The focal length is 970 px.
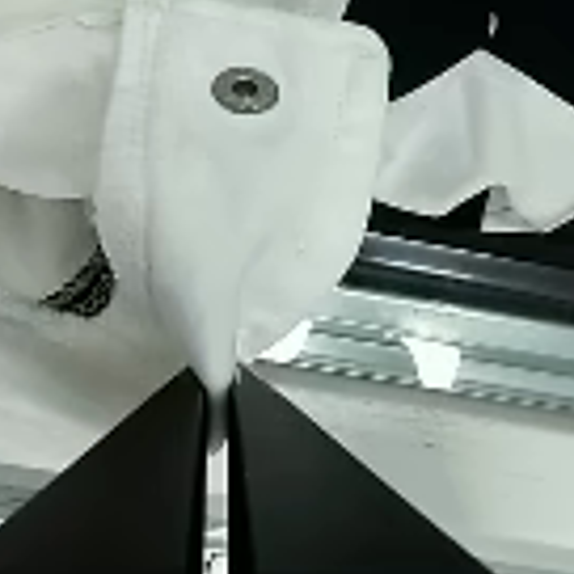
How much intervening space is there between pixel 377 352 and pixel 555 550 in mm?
134

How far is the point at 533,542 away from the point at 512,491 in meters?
0.030

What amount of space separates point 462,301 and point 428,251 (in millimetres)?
29

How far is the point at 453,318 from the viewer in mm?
407

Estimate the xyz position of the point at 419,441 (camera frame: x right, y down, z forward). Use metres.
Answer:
(0.058, 0.067, 0.428)

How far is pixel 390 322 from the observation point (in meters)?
0.405

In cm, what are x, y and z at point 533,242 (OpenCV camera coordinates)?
(9.8, -1.8, 39.3)

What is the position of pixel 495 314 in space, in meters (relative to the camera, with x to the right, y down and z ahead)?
(0.086, 0.011, 0.408)

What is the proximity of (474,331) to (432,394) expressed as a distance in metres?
0.034

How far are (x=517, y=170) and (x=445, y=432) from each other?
127 millimetres

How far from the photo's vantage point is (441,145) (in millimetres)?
353

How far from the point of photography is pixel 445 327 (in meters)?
0.408

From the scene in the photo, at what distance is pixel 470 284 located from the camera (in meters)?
0.400

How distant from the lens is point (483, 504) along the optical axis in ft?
1.454

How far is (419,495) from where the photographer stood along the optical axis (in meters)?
0.438

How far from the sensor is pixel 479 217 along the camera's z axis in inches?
14.91

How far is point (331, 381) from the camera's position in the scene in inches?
16.33

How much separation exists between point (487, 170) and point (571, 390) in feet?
0.393
